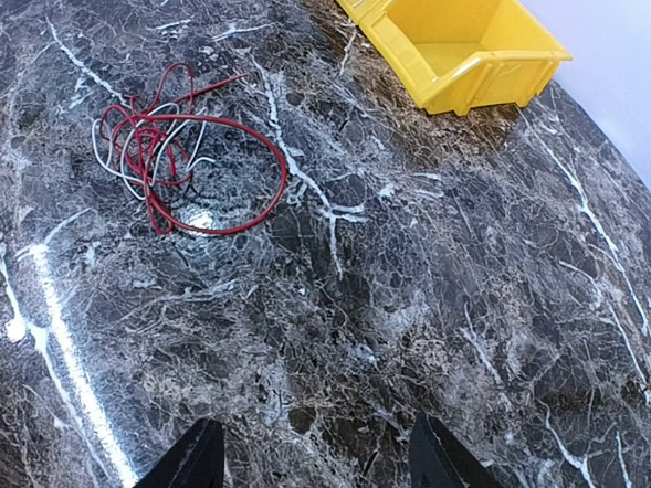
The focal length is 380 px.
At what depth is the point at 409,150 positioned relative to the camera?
299 millimetres

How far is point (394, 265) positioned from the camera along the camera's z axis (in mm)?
253

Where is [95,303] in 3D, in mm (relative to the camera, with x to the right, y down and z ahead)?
(-149, 38, 212)

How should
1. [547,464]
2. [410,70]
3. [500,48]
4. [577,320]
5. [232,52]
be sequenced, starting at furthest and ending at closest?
1. [500,48]
2. [232,52]
3. [410,70]
4. [577,320]
5. [547,464]

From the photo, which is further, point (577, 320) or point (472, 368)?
point (577, 320)

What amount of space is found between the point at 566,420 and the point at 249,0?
20.20 inches

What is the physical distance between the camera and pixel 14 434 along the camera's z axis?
164mm

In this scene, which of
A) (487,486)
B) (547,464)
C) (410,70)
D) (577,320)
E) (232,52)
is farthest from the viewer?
(232,52)

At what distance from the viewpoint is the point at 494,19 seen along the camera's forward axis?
0.352 meters

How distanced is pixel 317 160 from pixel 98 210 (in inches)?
6.59

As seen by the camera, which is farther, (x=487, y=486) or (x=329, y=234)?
(x=329, y=234)

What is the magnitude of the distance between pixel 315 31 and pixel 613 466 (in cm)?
49.1

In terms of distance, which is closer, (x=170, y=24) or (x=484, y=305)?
(x=484, y=305)

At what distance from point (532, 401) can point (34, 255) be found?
369 millimetres

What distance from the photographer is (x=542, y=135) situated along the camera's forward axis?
33.9 cm

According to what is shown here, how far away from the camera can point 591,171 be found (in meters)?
0.332

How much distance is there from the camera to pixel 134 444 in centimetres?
18.1

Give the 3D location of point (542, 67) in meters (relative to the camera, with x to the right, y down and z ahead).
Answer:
(0.204, -0.165, 0.289)

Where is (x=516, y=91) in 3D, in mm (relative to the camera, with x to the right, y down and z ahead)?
(188, -150, 319)

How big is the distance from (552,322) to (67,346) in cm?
34.2

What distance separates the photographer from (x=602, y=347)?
24.8cm

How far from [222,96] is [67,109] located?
0.487ft

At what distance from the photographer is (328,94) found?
314 millimetres
